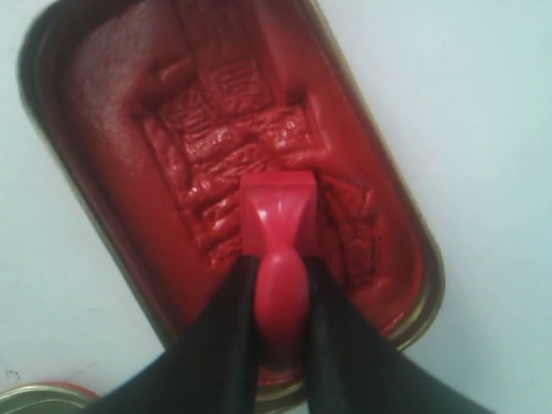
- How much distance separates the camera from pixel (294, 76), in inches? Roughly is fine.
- 5 in
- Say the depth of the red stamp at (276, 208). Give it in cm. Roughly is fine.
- 10 cm
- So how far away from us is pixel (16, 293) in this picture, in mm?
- 135 mm
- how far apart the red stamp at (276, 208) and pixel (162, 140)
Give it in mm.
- 39 mm
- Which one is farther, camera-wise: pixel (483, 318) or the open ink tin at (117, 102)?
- Pixel (483, 318)
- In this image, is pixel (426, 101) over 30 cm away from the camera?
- No
